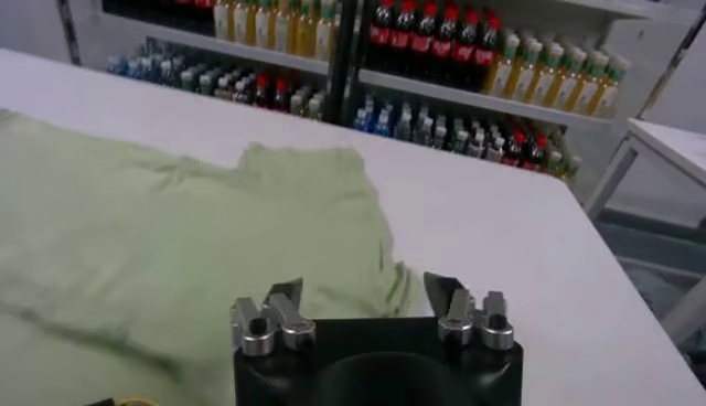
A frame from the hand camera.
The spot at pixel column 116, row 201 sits 39 centimetres from the camera.
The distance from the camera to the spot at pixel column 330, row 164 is 53 centimetres.
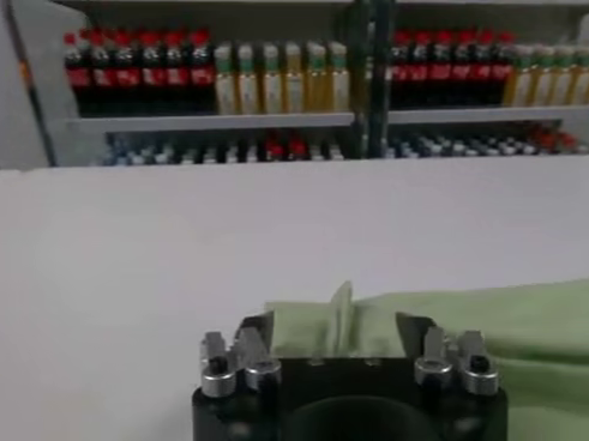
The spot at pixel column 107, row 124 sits 124 centimetres from the camera.
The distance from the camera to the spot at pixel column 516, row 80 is 129 centimetres.
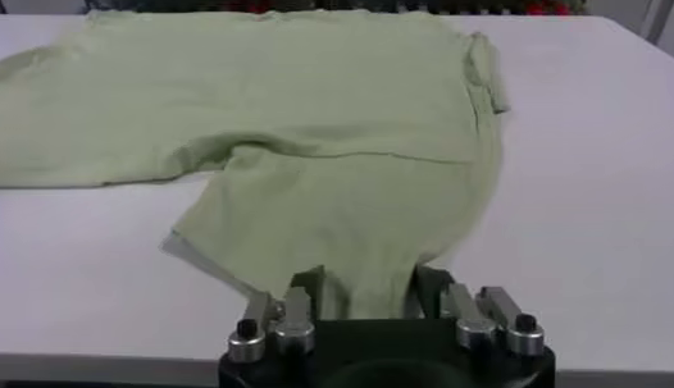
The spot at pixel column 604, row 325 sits 24 centimetres from the camera.
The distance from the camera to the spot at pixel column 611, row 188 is 33 centimetres.
